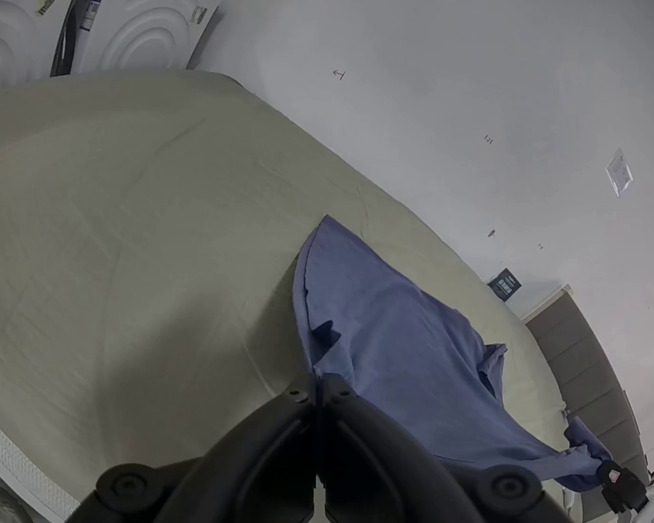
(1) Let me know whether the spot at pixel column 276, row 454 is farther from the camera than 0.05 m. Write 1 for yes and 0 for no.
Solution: 1
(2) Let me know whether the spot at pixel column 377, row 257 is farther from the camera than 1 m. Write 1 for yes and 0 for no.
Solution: 0
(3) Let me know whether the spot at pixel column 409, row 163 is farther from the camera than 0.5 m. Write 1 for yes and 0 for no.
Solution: 1
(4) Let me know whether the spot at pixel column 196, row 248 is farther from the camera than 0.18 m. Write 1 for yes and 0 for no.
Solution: 1
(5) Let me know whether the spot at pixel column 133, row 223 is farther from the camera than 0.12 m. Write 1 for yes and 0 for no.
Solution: 1
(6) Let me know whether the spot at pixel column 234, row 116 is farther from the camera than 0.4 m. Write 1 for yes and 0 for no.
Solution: 1
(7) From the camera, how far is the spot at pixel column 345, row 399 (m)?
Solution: 0.085
